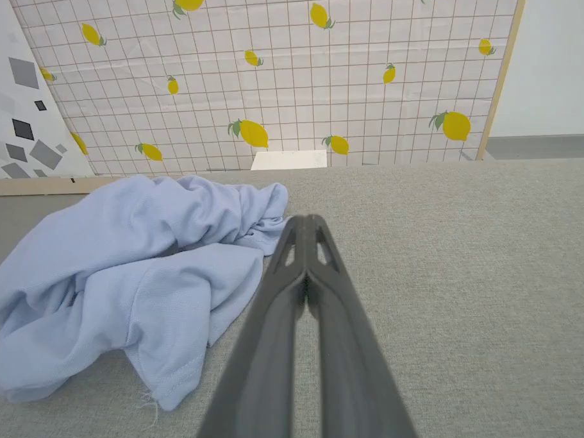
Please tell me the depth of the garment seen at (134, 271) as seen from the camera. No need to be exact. 22 cm
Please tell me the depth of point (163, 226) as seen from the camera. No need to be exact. 26 cm
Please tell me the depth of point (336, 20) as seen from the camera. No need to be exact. 69 cm
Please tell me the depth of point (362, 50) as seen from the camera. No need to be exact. 73 cm
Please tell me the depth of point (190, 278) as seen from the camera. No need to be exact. 23 cm
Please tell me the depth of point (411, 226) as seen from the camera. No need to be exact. 31 cm
